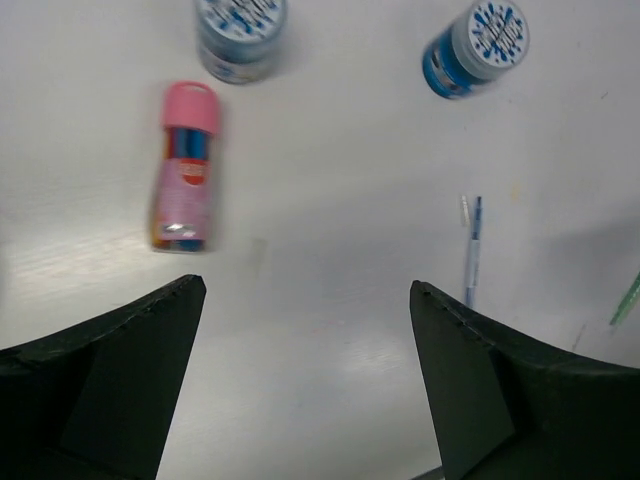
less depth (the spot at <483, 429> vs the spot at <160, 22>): spot at <483, 429>
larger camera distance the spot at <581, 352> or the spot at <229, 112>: spot at <581, 352>
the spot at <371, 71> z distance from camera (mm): 370
